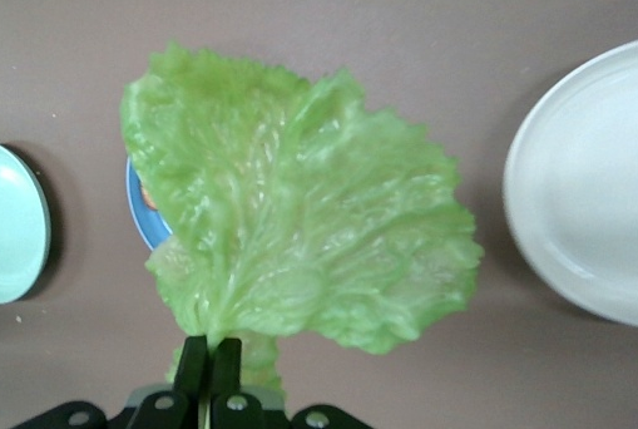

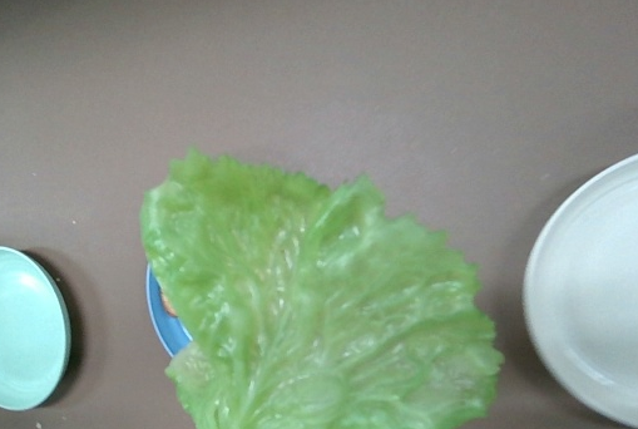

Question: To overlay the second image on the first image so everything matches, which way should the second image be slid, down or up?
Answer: up

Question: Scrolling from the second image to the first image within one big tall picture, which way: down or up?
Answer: down

